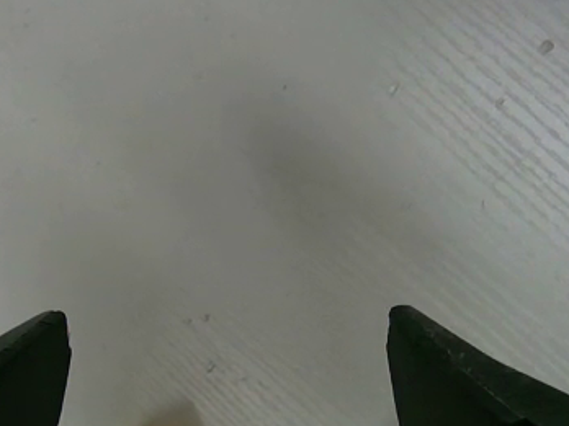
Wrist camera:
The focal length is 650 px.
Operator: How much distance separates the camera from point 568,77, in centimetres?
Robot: 20.1
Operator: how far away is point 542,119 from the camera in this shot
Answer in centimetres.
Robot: 20.4
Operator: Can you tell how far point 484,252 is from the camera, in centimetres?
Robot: 21.1
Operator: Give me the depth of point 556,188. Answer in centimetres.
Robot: 20.5
